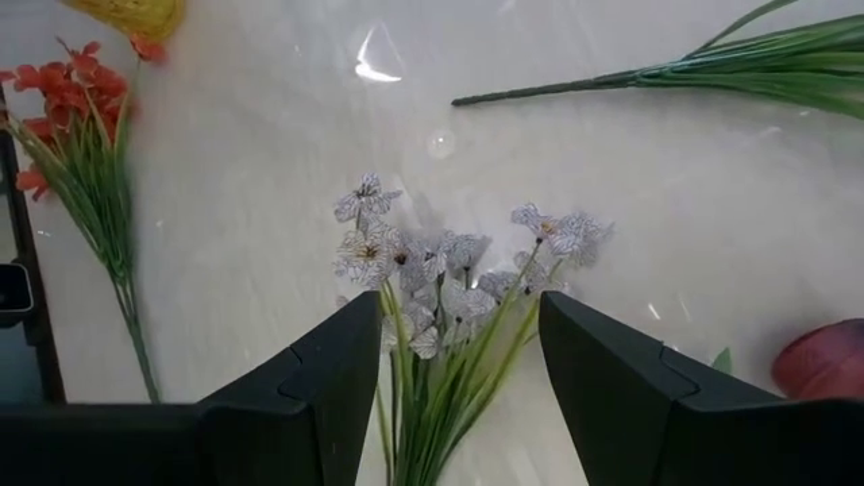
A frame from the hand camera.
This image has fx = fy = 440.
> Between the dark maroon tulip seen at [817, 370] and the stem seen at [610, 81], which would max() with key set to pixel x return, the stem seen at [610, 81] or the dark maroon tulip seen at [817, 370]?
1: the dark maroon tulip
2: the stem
1
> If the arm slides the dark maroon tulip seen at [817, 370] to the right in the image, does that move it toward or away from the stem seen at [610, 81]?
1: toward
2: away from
2
